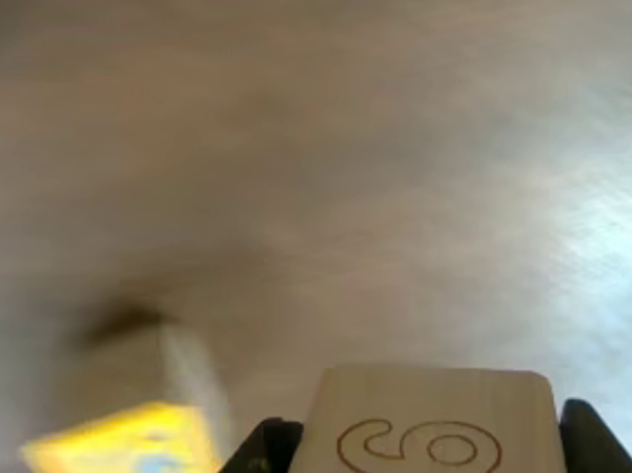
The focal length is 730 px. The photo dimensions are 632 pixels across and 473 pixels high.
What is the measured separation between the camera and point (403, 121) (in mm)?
164

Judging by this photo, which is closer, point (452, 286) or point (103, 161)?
point (103, 161)

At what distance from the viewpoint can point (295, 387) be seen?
196 mm

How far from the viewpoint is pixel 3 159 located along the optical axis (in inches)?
6.12

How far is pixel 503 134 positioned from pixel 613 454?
104 millimetres

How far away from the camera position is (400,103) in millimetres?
162

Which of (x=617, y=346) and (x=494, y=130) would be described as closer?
(x=494, y=130)

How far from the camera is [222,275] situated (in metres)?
0.176

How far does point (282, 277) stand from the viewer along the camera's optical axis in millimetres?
179

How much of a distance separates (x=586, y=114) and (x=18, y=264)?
13.5 cm

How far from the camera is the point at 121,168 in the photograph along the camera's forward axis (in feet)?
0.524

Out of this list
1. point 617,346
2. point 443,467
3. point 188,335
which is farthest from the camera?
point 617,346

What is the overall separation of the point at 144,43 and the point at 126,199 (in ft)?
0.114

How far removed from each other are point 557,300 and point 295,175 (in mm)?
84

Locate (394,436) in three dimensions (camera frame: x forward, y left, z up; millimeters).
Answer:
(85, -9, -23)

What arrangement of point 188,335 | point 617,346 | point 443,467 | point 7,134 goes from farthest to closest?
1. point 617,346
2. point 188,335
3. point 7,134
4. point 443,467

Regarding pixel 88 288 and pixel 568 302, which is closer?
pixel 88 288

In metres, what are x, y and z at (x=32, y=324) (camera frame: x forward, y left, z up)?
(0.175, 0.064, -0.020)

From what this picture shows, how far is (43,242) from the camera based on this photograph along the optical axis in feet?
0.543

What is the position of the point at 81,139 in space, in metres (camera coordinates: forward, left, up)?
(0.156, 0.048, 0.020)

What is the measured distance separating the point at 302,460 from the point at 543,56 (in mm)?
116

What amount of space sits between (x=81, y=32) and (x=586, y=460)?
4.71 inches

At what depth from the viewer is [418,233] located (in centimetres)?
17.9
